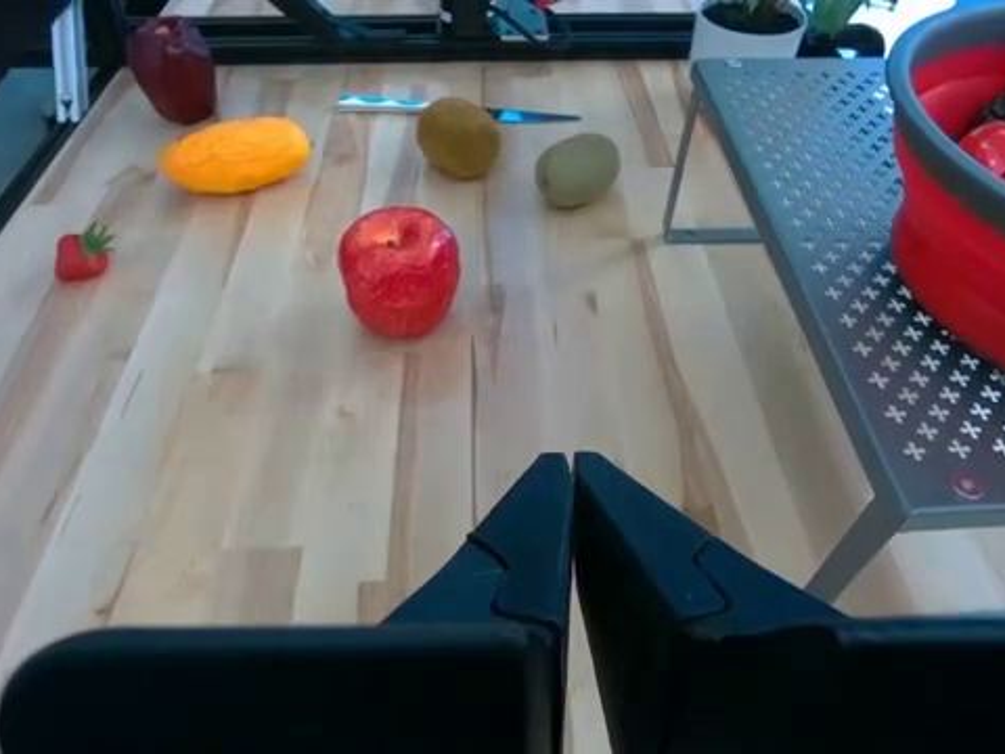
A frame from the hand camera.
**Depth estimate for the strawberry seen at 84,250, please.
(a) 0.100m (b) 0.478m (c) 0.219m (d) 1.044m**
(b) 0.478m

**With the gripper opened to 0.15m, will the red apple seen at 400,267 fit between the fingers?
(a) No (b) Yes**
(b) Yes

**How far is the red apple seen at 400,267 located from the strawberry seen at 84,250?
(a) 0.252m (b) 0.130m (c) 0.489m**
(a) 0.252m

